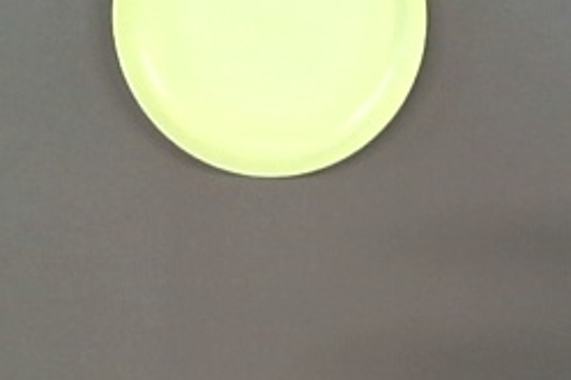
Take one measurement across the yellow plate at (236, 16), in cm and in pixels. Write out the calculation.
Real size: about 18.3 cm
Edge pixels: (113, 16), (424, 16)
Size in the image = 424 - 113 = 311 px
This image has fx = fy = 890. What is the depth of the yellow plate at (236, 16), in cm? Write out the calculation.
Depth = focal length * real size / size in the image = 890 * 18.3 / 311 = 52.4 cm
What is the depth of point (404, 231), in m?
0.580
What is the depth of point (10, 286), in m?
0.574
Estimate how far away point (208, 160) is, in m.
0.551
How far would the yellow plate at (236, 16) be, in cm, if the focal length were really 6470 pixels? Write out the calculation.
Depth = focal length * real size / size in the image = 6470 * 18.3 / 311 = 380.7 cm
